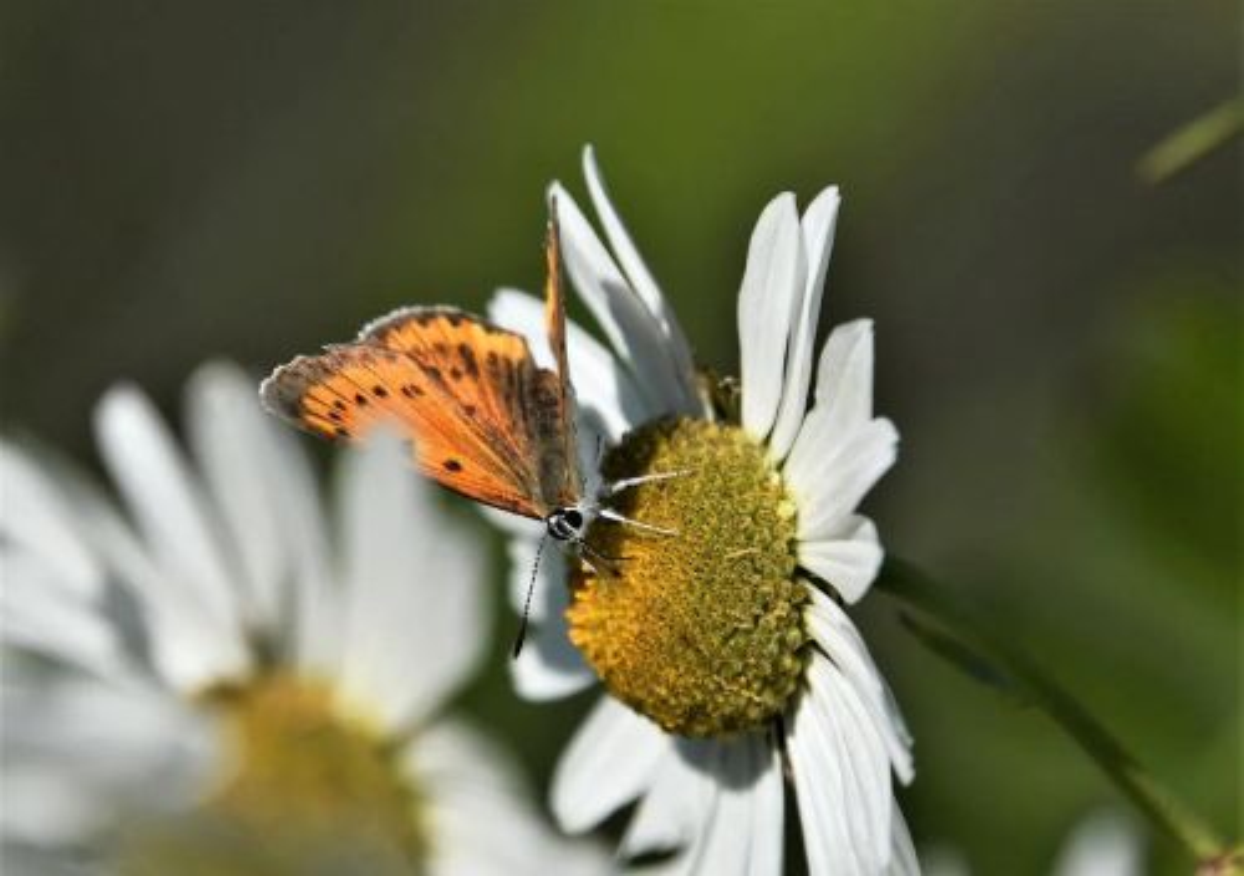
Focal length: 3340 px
How far back from the lens is the flower disc florets near (695,583)?

Looks like 14.9 cm.

In this image, is the butterfly near (456,404) over 22 cm away from the camera? Yes or no?

No

What's the depth to the spot at pixel (1003,735)?

19.9 cm, roughly.

